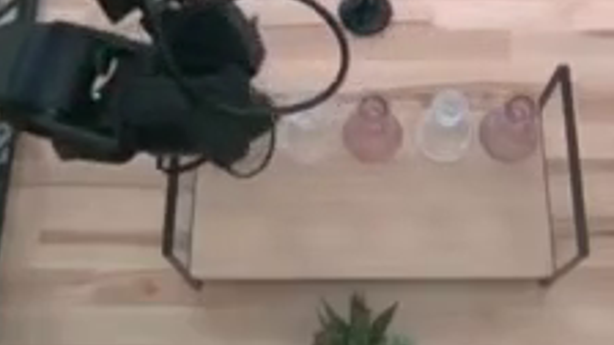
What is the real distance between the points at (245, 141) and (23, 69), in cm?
21.4
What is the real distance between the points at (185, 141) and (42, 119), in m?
0.096
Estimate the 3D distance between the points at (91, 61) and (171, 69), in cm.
8.1
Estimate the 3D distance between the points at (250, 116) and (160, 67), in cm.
9.2
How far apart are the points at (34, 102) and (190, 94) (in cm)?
10.2
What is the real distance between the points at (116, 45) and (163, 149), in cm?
8.2
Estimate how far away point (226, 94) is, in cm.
61.5
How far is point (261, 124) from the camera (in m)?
0.725
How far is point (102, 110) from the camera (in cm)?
60.5
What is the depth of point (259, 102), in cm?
72.3
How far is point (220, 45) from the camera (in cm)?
66.9
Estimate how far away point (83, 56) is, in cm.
60.4
